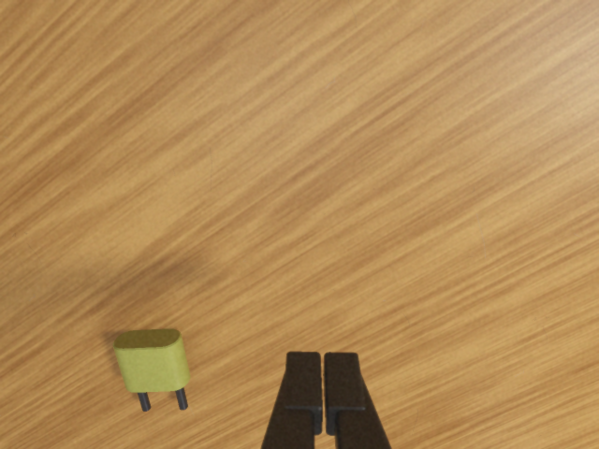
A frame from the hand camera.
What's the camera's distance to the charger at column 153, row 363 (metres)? 0.203
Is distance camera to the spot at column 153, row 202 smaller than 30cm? Yes.
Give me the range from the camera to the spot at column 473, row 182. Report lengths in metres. 0.180
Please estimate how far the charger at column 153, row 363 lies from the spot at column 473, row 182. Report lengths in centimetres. 16.0
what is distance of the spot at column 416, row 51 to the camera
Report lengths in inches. 6.3
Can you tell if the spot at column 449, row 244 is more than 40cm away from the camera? No.
